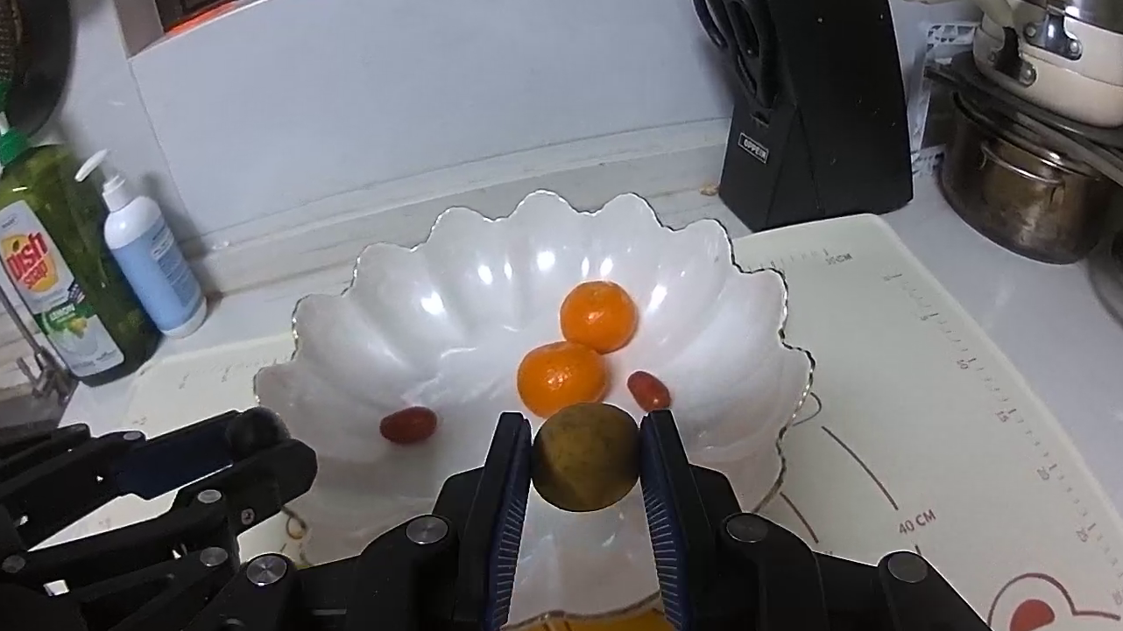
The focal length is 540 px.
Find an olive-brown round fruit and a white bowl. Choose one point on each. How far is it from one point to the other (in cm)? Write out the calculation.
Olive-brown round fruit: pixel (587, 443), depth ≈ 11.5 cm
White bowl: pixel (436, 325), depth ≈ 35.4 cm
Difference across the image ≈ 10.0 cm
Depth difference = 35.4 − 11.5 = 23.9 cm
Total distance = √(difference across the image² + depth difference²) = √(10.0² + 23.9²) = 25.9 cm
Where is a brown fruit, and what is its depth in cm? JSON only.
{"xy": [412, 424], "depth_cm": 28.4}
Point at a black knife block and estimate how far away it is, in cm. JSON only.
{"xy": [830, 150], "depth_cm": 37.9}
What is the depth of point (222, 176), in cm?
40.0
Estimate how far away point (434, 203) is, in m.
0.45
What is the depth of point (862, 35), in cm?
32.3
